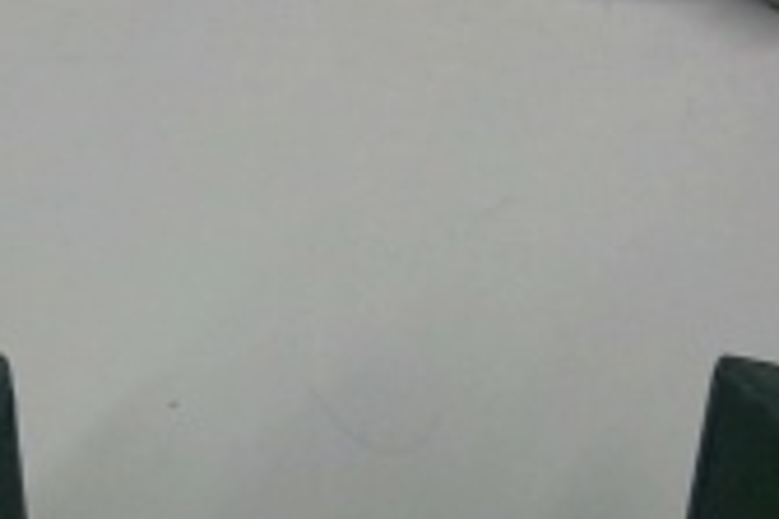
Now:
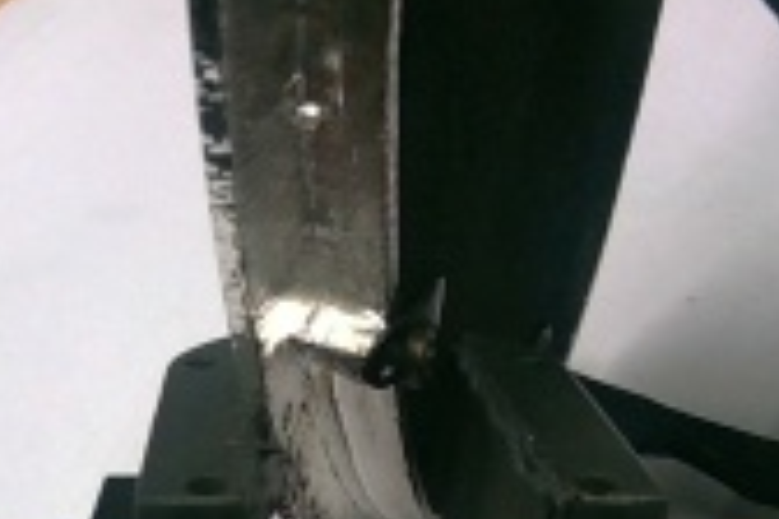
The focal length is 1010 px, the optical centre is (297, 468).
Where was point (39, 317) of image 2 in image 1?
out of view
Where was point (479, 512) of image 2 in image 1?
on the gripper
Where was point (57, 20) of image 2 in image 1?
out of view
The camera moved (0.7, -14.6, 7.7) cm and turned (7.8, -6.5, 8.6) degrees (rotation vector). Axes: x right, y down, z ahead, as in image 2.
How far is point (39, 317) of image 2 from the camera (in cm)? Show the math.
In image 1: out of view, so can't triangulate
Depth ≈ 25.1 cm
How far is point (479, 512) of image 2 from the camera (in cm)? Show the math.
In image 1: it moves with the camera, so can't triangulate
Depth ≈ 9.5 cm
